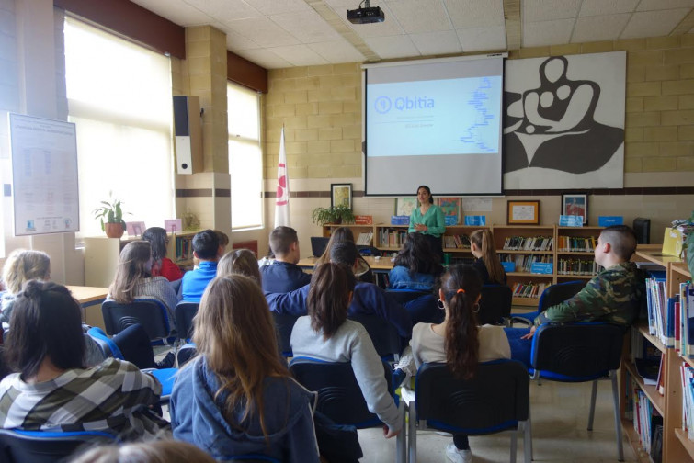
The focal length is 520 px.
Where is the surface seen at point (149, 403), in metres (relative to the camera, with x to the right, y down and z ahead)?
(-0.64, 0.56, 1.69)

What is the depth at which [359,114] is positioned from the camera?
7.55 metres

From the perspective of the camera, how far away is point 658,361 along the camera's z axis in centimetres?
285

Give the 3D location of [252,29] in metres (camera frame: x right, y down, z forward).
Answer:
(-1.12, -2.38, 6.15)

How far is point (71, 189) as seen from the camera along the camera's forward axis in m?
4.56

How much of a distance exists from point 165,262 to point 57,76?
6.42 ft

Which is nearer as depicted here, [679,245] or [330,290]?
[330,290]

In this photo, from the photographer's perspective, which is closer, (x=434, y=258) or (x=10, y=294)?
(x=10, y=294)

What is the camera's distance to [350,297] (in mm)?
2223

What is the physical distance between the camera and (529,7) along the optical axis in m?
5.46

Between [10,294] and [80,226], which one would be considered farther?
[80,226]

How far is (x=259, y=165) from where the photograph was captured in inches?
317

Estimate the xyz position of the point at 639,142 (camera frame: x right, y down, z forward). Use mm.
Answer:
(3647, -1107, 6492)

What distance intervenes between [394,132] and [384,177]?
65cm

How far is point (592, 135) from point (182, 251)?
5.19 metres

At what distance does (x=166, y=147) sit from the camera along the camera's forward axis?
20.0 feet

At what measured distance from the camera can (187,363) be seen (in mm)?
1534

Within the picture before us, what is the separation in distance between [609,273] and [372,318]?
1.29 m

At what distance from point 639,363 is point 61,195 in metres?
4.47

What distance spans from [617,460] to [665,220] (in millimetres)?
4673

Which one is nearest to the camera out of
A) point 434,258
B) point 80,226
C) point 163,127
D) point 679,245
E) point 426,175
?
point 679,245

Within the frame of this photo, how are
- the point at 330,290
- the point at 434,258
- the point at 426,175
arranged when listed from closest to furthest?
the point at 330,290 < the point at 434,258 < the point at 426,175

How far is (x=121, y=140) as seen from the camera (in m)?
5.41
